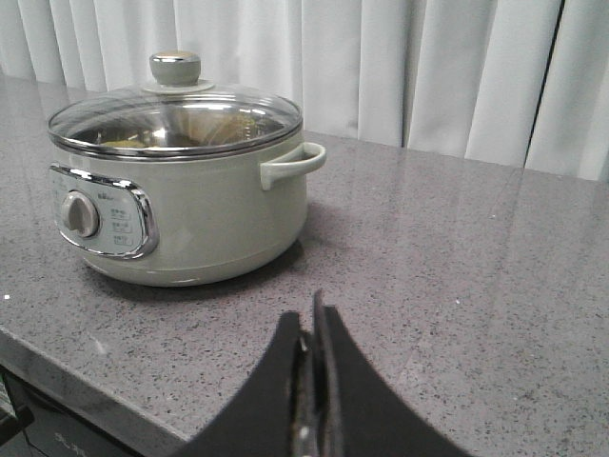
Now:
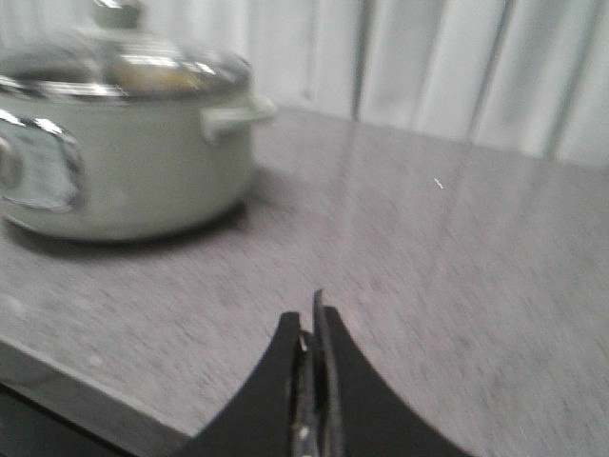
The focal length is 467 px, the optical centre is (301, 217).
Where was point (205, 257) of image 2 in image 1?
[263, 298]
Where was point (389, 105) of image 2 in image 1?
[437, 131]
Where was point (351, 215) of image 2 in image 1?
[404, 251]
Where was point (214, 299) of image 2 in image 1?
hidden
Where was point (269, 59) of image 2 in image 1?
[316, 90]
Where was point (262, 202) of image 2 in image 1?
[316, 241]
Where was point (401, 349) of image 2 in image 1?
[463, 397]
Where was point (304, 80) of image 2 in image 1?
[351, 109]
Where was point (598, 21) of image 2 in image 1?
out of view
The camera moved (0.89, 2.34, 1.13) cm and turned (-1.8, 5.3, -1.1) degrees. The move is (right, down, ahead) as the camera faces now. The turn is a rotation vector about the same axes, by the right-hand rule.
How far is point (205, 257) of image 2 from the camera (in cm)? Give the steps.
In image 1: (263, 298)
Lens distortion: small
Without the rotation = (263, 298) rotated by (1.8, -5.3, 1.1) degrees = (218, 283)
Disparity in y = 283 - 257 = 26 px
Pixels from centre = 283 - 217 = 66 px
Depth = (focal length * move down - pixels from centre * move ahead) / disparity = (467 * 2.34 - 66 * 1.13) / 26 = (1092.78 - 74.58) / 26 = 1018.2 / 26 = 39.2 cm
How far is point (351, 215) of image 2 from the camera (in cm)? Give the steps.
In image 1: (404, 251)
Lens distortion: small
Without the rotation = (404, 251) rotated by (1.8, -5.3, 1.1) degrees = (359, 237)
Disparity in y = 237 - 215 = 22 px
Pixels from centre = 237 - 217 = 20 px
Depth = (focal length * move down - pixels from centre * move ahead) / disparity = (467 * 2.34 - 20 * 1.13) / 22 = (1092.78 - 22.6) / 22 = 1070.18 / 22 = 48.6 cm
